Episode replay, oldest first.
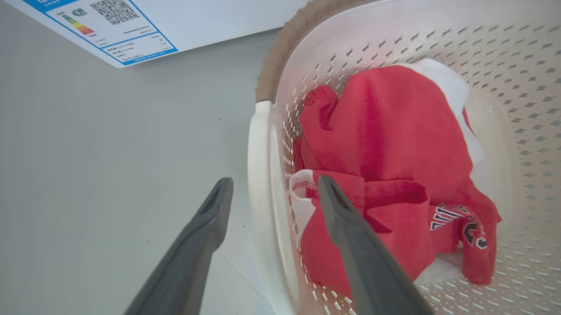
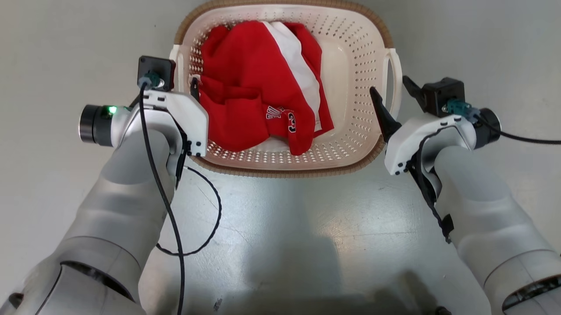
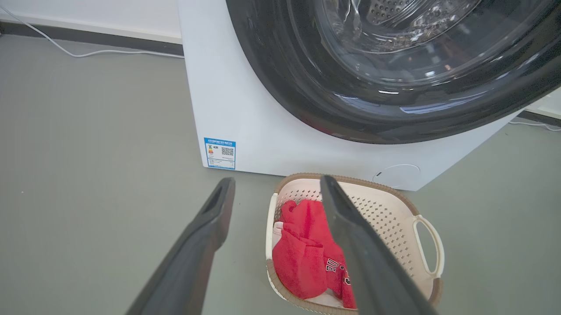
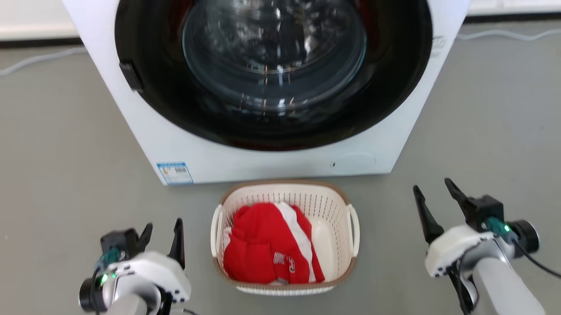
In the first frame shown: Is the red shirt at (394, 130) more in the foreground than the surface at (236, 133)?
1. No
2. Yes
2
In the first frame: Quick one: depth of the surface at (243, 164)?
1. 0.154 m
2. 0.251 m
2
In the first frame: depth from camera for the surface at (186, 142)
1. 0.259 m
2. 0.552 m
1
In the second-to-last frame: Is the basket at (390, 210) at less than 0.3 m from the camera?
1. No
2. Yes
1
